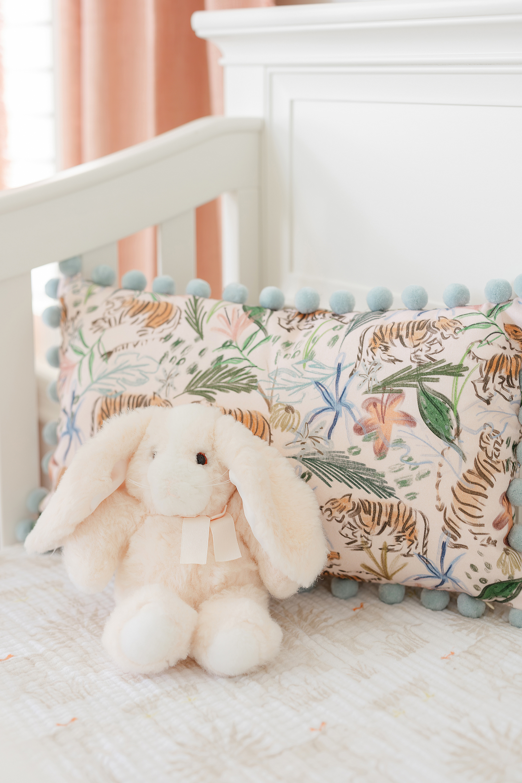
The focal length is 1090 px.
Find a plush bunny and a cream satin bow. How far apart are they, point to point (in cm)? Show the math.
Plush bunny: pixel (173, 517), depth ≈ 102.8 cm
Cream satin bow: pixel (201, 539), depth ≈ 100.6 cm
Gap across the image ≈ 3.3 cm
Depth gap = 102.8 − 100.6 = 2.2 cm
Total distance = √(gap across the image² + depth gap²) = √(3.3² + 2.2²) = 4.0 cm
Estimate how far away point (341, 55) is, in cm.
124.4
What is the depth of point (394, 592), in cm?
108.5
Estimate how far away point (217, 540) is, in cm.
101.2
